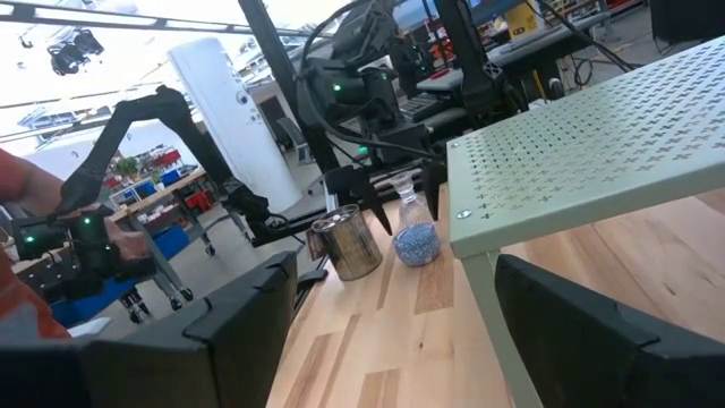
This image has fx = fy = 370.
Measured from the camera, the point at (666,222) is 0.358 meters away.
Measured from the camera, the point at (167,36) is 3.496 meters away.
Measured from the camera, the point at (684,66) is 0.290 meters away.
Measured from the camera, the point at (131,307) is 2.718 meters away.
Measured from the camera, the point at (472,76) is 0.669 meters away.
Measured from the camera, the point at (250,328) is 0.073 meters away.
